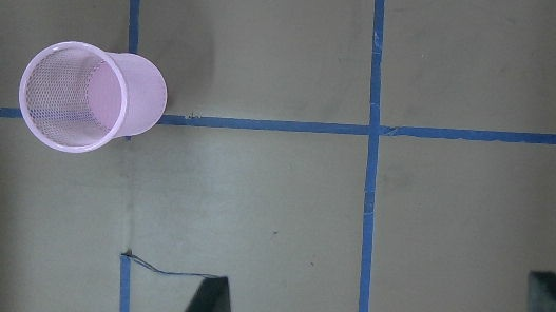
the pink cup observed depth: 492 millimeters
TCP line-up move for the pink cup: 268 millimeters to the left, 34 millimeters up
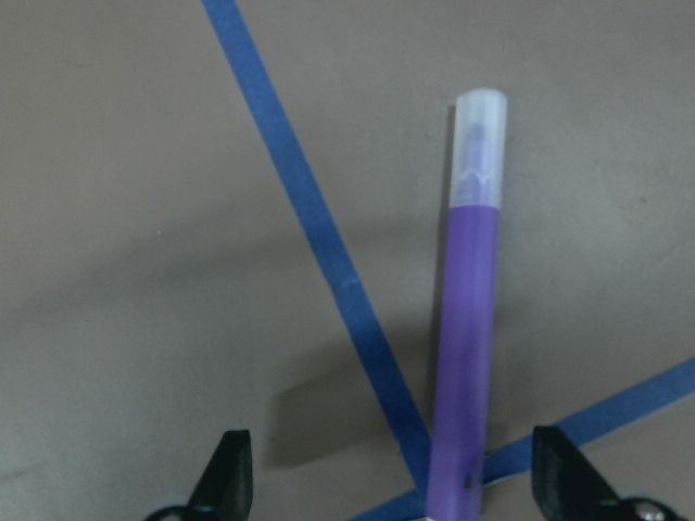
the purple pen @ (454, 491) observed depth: 144 millimeters
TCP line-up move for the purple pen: 17 millimeters to the right, 6 millimeters down
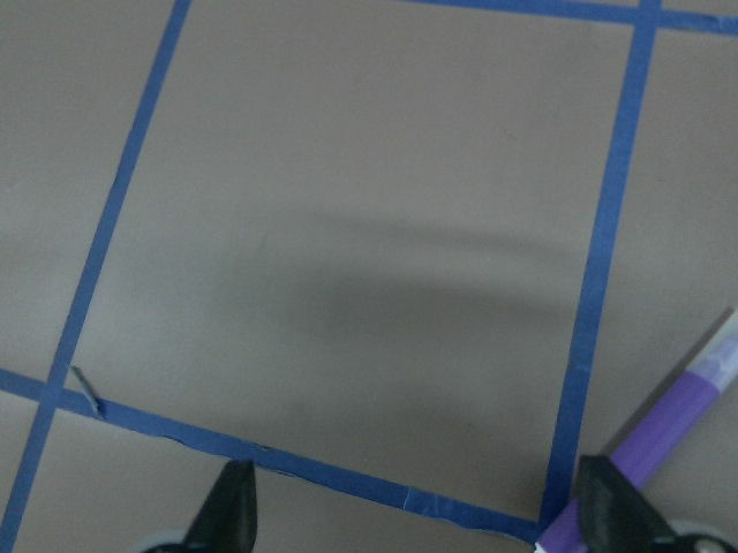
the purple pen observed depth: 207 millimeters
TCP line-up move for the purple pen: 117 millimeters to the right, 15 millimeters up
